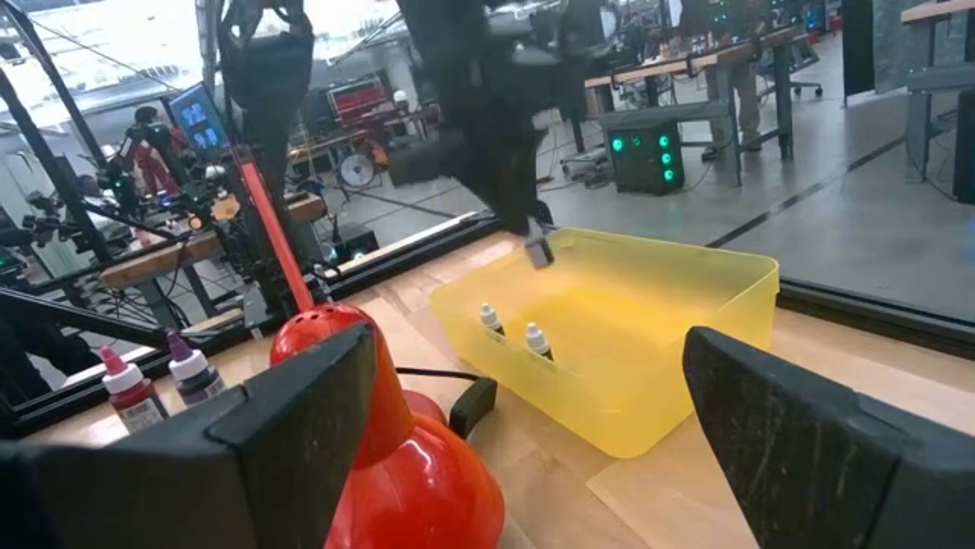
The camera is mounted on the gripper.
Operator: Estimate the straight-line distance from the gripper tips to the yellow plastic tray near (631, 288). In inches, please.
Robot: 16.0
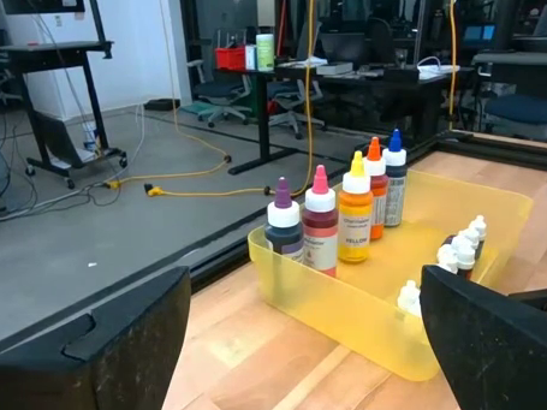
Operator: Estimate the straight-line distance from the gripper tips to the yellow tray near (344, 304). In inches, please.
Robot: 8.0
